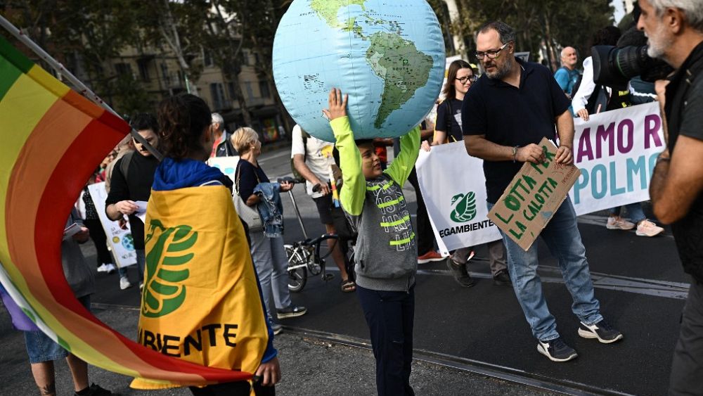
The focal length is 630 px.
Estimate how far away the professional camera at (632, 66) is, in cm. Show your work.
Edge pixels: (593, 70), (673, 69)
Real span ≈ 31.2 cm
Apparent span = √((673 − 593)² + (70 − 69)²) = 80 px
Distance = focal length × real span ÷ apparent span = 630 × 31.2 ÷ 80 = 245.7 cm
